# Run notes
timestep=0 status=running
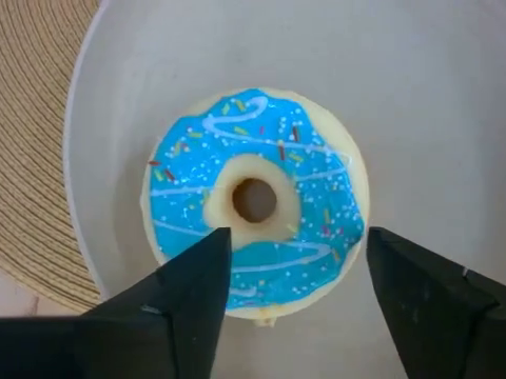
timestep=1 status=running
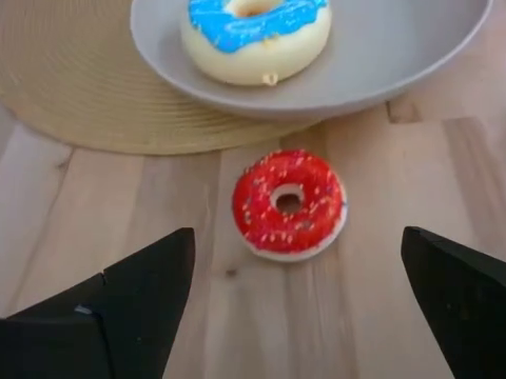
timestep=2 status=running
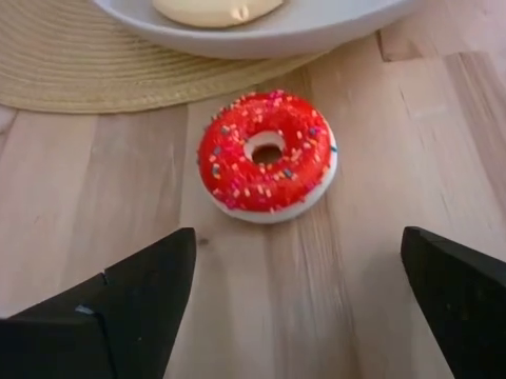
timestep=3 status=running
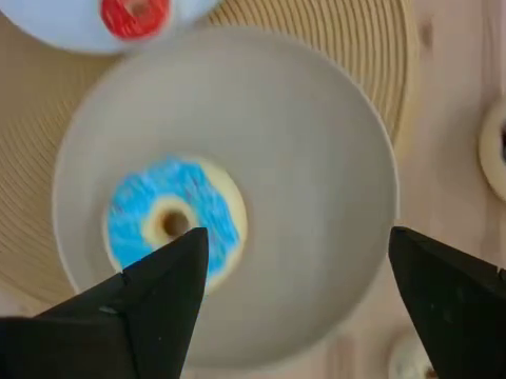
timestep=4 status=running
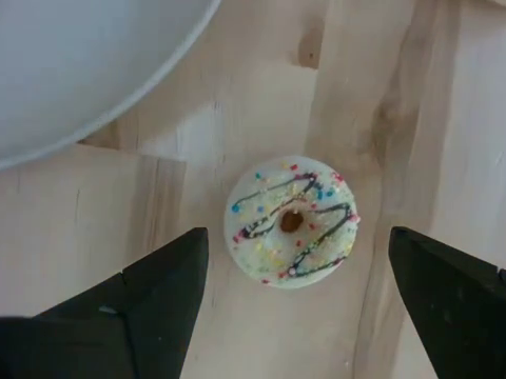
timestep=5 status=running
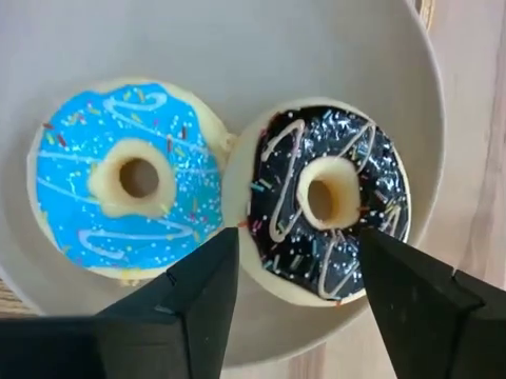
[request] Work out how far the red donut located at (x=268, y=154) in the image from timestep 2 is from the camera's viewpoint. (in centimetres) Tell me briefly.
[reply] Maybe 12.8 cm.
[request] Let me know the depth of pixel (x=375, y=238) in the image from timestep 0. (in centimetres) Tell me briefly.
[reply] I'd say 9.8 cm.
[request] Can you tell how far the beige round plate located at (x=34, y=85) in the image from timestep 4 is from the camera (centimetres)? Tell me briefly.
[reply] It's about 12.1 cm away.
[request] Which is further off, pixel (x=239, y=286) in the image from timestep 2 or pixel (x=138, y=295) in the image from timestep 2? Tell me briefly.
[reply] Probably pixel (x=239, y=286) in the image from timestep 2.
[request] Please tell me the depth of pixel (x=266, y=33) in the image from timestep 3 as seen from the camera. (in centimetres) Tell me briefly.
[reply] About 20.1 cm.
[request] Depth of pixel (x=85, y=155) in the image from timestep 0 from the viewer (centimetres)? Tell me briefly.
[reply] It's 13.5 cm away.
